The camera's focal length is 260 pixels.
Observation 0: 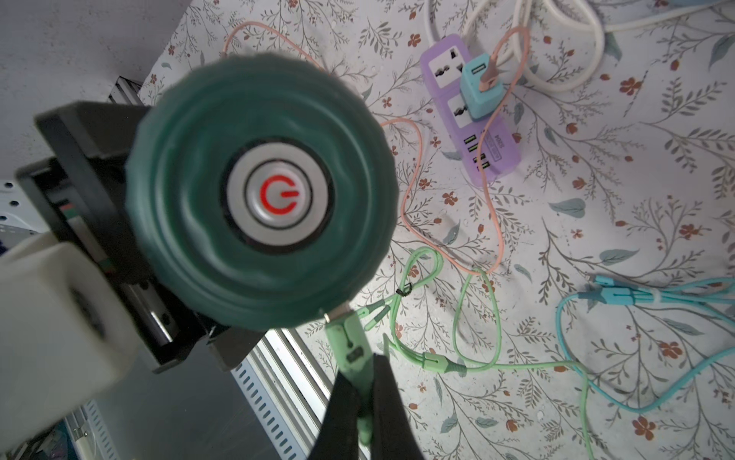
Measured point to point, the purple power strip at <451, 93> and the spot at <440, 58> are 4 cm apart.
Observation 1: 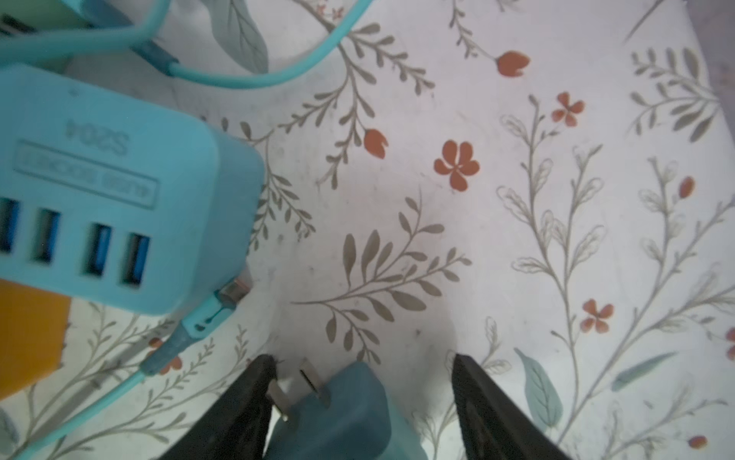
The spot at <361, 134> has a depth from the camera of 9 cm.
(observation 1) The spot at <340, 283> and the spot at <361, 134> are 5 cm apart.
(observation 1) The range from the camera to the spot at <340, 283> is 10 cm.
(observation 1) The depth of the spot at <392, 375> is 10 cm.
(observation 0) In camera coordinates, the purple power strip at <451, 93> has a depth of 29 cm.
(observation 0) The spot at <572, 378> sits 27 cm from the camera.
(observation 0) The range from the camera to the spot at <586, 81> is 27 cm.
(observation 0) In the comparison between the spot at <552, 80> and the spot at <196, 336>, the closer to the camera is the spot at <196, 336>.
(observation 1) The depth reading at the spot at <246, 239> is 9 cm.
